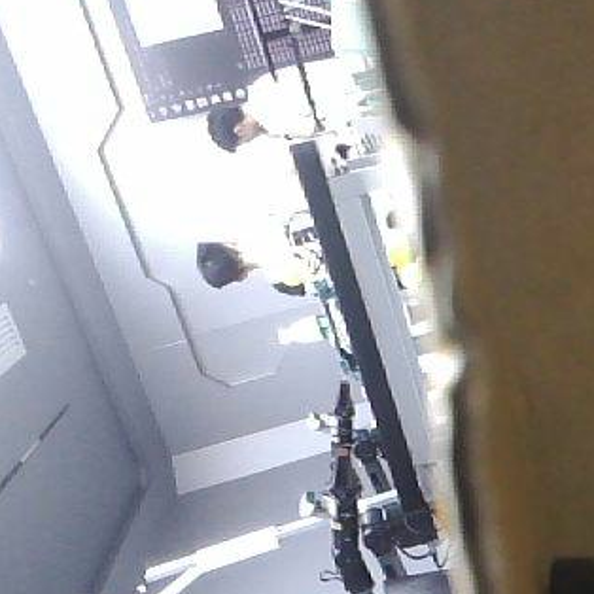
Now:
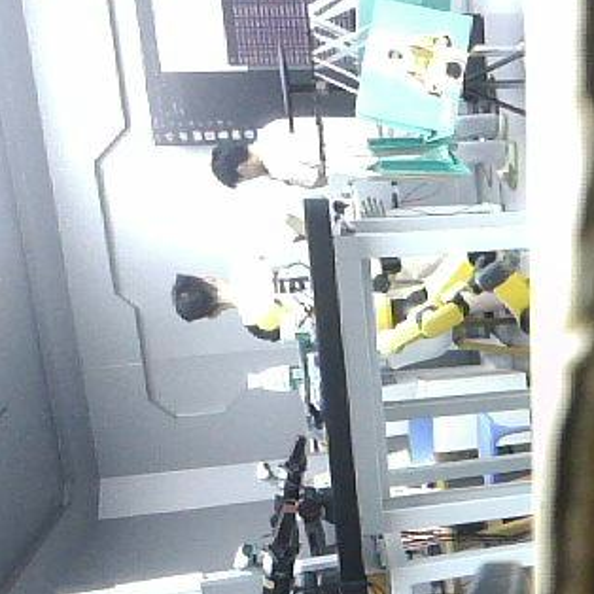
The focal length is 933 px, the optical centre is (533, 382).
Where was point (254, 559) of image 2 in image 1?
[318, 504]
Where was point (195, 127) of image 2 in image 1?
[186, 96]
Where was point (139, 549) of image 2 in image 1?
[220, 517]
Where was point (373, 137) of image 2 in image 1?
[358, 70]
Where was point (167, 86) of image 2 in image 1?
[150, 60]
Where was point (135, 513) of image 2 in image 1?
[211, 484]
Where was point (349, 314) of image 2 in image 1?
[359, 254]
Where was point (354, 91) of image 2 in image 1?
[328, 27]
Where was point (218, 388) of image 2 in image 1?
[263, 351]
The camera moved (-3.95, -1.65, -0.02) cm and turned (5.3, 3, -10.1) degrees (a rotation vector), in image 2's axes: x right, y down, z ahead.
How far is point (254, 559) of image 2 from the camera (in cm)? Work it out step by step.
In image 1: (318, 504)
Lens distortion: small
With the camera's turn undone = (318, 504) rotated by (-5.3, -3, 10.1) degrees = (236, 550)
Shift in x = 236 - 254 = -18 px
Pixels from centre = 236 - 533 = -297 px
Depth = (focal length × move right - pixels from centre × move ahead) / shift = (933 × (-3.95) - (-297) × (-0.02)) / (-18) = (-3685.35 - 5.94) / (-18) = -3691.29 / (-18) = 205.1 cm
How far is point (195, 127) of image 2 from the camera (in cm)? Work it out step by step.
In image 1: (186, 96)
Lens distortion: small
With the camera's turn undone = (186, 96) rotated by (-5.3, -3, 10.1) degrees = (188, 123)
Shift in x = 188 - 195 = -7 px, too small to triangulate
Depth ≈ 532.3 cm
